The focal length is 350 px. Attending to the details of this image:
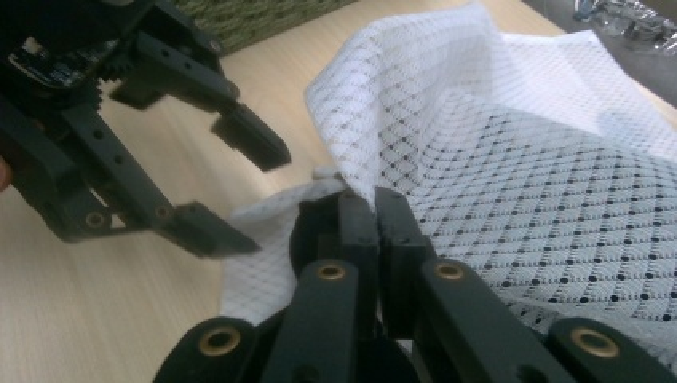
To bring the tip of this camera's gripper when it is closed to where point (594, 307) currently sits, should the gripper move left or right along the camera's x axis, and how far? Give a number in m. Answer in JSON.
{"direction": "right", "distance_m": 0.098}

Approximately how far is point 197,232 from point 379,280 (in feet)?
0.31

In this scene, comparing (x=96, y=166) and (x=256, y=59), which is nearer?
(x=96, y=166)

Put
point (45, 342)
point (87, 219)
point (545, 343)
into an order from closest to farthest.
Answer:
point (545, 343) → point (87, 219) → point (45, 342)

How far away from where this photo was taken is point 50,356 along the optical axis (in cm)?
16.6

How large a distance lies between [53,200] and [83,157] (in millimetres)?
19

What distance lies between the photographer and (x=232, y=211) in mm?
213

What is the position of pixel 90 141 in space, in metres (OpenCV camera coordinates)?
(-0.088, -0.018, 0.123)

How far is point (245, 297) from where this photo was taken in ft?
0.60

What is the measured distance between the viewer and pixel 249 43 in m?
0.29

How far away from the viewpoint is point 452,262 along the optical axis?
0.07m

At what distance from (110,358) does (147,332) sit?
19 mm

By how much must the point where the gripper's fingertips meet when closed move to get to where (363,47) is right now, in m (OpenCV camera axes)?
(0.002, -0.069, 0.032)

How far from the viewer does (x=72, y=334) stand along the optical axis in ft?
0.56

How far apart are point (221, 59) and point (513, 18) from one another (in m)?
0.30

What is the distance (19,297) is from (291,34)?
264mm

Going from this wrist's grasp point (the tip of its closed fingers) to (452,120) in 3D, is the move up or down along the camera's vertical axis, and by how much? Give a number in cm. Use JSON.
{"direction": "up", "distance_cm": 5.5}

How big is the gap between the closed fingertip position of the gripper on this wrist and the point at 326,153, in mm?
138

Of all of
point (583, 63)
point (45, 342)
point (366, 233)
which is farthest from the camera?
point (583, 63)

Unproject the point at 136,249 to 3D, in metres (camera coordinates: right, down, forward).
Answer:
(-0.112, 0.032, 0.193)

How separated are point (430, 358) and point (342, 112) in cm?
8.6

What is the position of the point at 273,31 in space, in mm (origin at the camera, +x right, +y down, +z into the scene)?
(-54, -139, 297)

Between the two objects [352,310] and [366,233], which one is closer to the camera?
[352,310]

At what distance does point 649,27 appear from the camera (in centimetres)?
159.3

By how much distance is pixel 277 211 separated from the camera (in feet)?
0.66

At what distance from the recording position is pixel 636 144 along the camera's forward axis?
295mm

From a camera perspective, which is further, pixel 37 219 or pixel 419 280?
pixel 37 219
